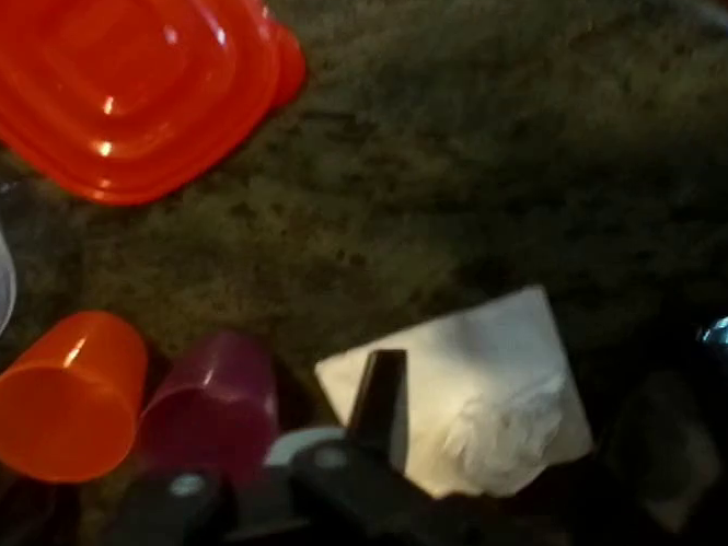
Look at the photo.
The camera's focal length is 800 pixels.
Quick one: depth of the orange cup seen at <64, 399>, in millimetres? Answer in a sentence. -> The distance between the lens and the orange cup seen at <64, 399> is 502 millimetres.
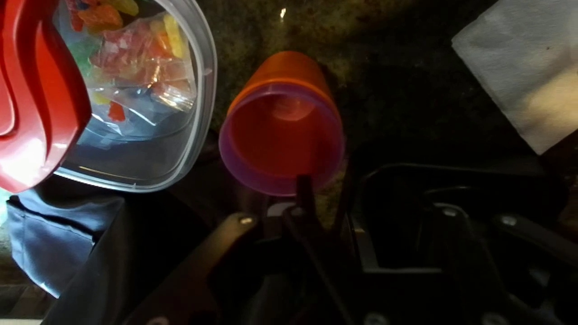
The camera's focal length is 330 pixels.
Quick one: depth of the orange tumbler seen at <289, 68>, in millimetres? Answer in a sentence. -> The distance between the lens and the orange tumbler seen at <289, 68> is 218 millimetres.
